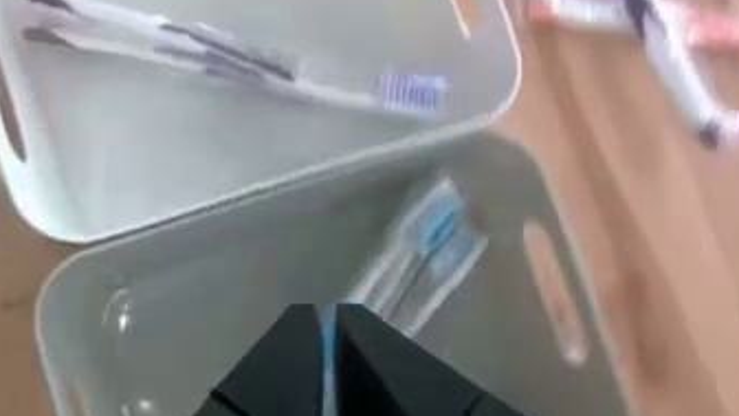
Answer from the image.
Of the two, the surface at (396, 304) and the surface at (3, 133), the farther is the surface at (396, 304).
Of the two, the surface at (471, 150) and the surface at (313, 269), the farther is the surface at (313, 269).
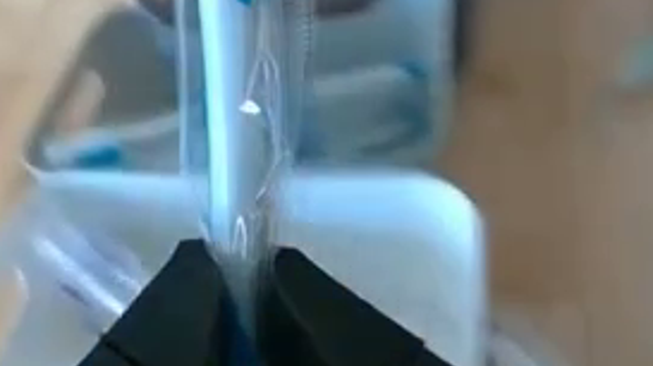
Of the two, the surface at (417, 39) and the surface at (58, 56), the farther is the surface at (58, 56).
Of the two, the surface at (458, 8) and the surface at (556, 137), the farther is the surface at (458, 8).
